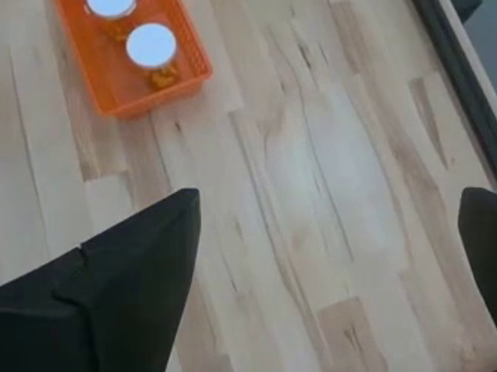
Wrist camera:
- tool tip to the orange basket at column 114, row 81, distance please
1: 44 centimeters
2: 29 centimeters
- 1
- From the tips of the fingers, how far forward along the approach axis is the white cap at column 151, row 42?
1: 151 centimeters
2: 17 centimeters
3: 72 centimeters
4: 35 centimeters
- 4
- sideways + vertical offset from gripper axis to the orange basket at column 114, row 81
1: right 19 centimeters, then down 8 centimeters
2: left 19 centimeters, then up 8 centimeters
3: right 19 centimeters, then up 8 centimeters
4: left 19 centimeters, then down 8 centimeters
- 4
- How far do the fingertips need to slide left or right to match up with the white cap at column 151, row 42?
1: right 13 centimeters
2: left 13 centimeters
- 2
